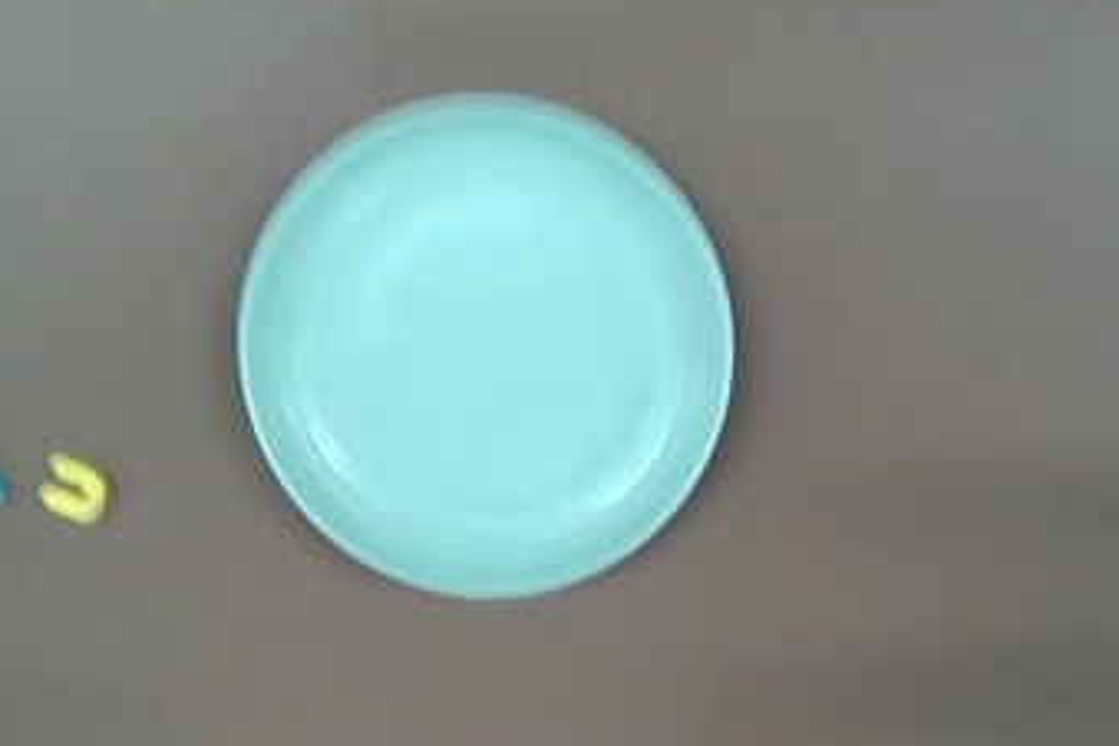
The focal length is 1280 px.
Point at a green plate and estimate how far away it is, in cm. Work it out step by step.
Position in the image: (486, 344)
Endpoints: (486, 94), (486, 599)
Size in the image = 599 - 94 = 505 px
Real size ≈ 20.3 cm
Distance from the camera = focal length * real size / size in the image = 1280 * 20.3 / 505 = 51.5 cm
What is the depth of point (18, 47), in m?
0.507
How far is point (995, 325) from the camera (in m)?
0.532
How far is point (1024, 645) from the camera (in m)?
0.569
